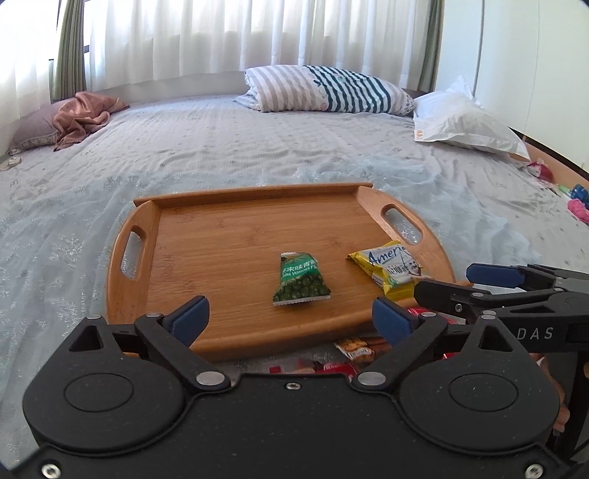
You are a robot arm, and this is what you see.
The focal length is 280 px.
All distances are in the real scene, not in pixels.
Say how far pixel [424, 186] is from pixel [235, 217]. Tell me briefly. Pixel [235, 217] lies at a distance from pixel [424, 186] of about 0.367m.
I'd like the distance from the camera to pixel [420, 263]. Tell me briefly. The distance between the lens and pixel [420, 263] is 0.297m.
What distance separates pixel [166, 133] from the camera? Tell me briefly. Measured from the camera, pixel [166, 133] is 0.730m away.
